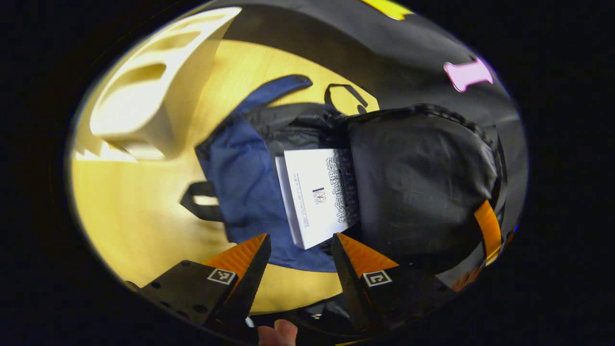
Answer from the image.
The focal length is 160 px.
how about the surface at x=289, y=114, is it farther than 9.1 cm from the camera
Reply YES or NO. YES
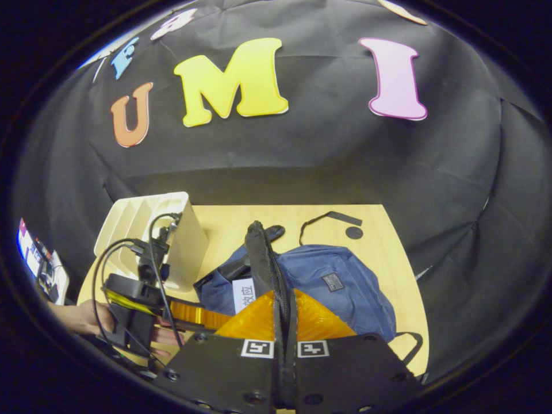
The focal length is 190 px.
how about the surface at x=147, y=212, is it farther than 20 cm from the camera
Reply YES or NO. YES
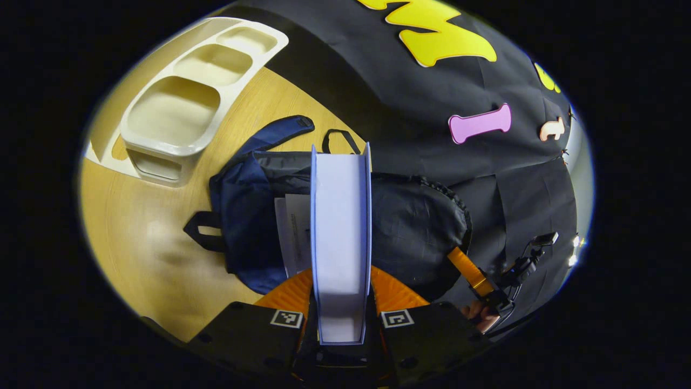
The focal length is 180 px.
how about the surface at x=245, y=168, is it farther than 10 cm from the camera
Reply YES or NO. YES
